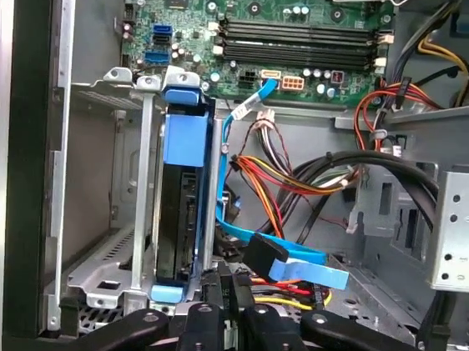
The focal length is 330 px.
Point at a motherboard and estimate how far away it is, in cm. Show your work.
Pixel: (241, 24)
Edges: (123, 26), (392, 36)
Size in the image = √((392 - 123)² + (36 - 26)²) = 269 px
True size ≈ 23.6 cm
Distance = focal length × true size / size in the image = 330 × 23.6 / 269 = 29.0 cm
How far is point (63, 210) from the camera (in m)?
0.169
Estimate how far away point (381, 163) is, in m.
0.237
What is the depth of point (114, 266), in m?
0.219
